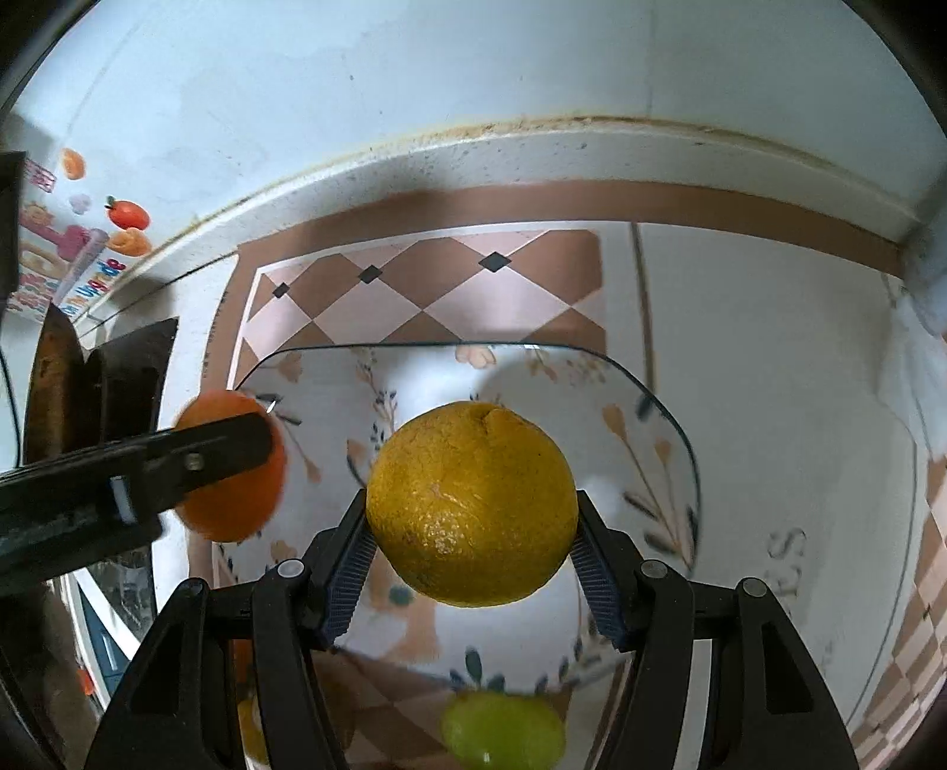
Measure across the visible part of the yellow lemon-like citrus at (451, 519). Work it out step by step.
Actual size ≈ 5.3 cm
Opposite edges: (389, 563), (558, 446)
Size in the image = √((558 - 389)² + (563 - 446)²) = 206 px
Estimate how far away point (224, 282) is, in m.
0.277
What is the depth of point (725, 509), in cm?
14.2
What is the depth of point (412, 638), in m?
0.153
